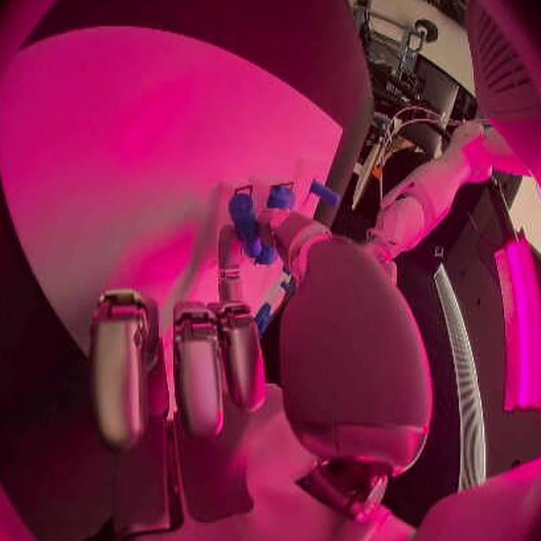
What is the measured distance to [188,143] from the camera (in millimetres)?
81

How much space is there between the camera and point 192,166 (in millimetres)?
91

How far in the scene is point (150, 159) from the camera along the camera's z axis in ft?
0.22

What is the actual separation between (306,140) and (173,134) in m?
0.17

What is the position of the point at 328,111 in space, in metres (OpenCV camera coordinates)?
(0.081, -0.177, 0.205)

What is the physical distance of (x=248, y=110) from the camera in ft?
0.34

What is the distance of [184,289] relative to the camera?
133mm

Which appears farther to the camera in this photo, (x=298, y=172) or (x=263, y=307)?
(x=263, y=307)

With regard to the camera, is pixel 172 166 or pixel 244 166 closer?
pixel 172 166

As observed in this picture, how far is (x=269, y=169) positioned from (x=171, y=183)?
0.10 metres

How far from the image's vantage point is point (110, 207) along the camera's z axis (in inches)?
2.35

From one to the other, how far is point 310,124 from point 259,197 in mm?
101

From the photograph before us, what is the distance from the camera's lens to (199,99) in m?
0.07

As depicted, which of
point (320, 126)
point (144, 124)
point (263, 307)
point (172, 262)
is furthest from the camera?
point (263, 307)

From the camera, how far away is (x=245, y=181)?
0.453 feet

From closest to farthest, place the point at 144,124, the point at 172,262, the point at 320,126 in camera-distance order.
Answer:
1. the point at 144,124
2. the point at 172,262
3. the point at 320,126

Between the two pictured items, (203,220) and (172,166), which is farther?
(203,220)

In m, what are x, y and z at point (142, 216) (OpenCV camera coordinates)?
(-0.067, -0.024, 0.077)

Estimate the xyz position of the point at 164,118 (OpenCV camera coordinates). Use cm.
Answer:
(-4.9, -5.8, 6.3)

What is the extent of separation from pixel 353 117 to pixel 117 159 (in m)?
0.43

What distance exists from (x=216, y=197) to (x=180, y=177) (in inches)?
1.33

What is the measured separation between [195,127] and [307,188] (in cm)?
21.2

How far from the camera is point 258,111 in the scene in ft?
0.37
